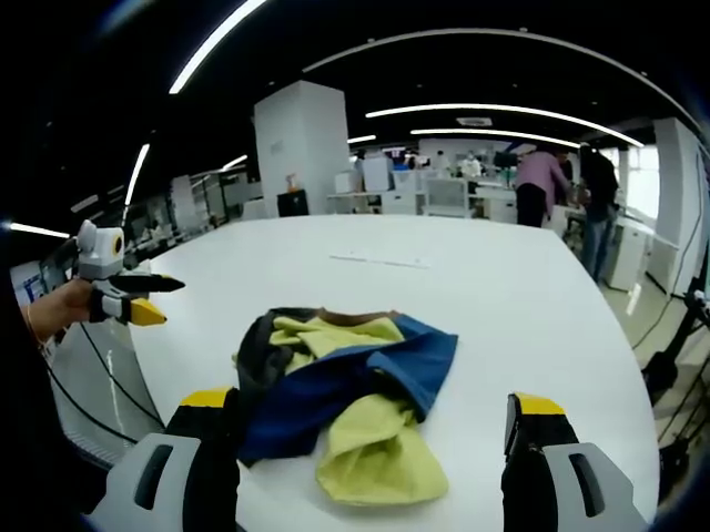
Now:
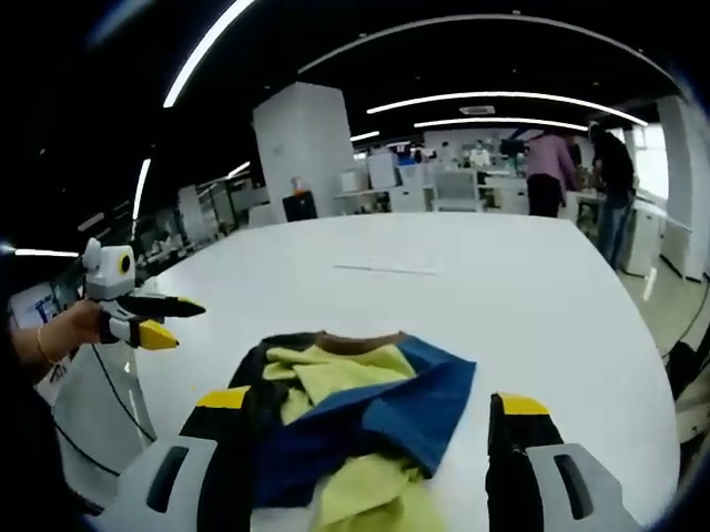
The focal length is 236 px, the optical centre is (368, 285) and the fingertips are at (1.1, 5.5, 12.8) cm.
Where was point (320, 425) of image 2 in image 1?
[327, 371]
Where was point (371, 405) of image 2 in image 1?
[371, 355]
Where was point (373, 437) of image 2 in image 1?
[376, 376]
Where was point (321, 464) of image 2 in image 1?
[324, 412]
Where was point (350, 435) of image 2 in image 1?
[353, 378]
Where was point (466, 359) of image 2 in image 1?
[448, 332]
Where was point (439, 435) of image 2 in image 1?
[429, 386]
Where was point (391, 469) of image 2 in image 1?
[390, 409]
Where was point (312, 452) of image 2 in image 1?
[317, 398]
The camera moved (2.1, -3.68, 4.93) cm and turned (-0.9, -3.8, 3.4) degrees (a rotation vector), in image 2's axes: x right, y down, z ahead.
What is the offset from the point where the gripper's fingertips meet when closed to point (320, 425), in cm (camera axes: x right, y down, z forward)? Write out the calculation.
In image 1: (327, 371)
Lens distortion: too large to triangulate
Depth by eye ≈ 16.7 cm
Right of the camera ≈ -4.0 cm
Down from the camera ≈ 11.6 cm
Offset = (right, down, depth) − fingertips = (-4.0, 11.6, 16.7) − (1.1, 5.5, 12.8) = (-5.1, 6.1, 3.9) cm
Between the fingers? no
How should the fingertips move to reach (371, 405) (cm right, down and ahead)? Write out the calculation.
In image 1: (371, 355)
Lens distortion: too large to triangulate
Depth by eye ≈ 18.4 cm
Right of the camera ≈ 0.3 cm
Down from the camera ≈ 10.3 cm
Offset = (right, down, depth) − fingertips = (0.3, 10.3, 18.4) − (1.1, 5.5, 12.8) = (-0.8, 4.8, 5.6) cm
Between the fingers? no
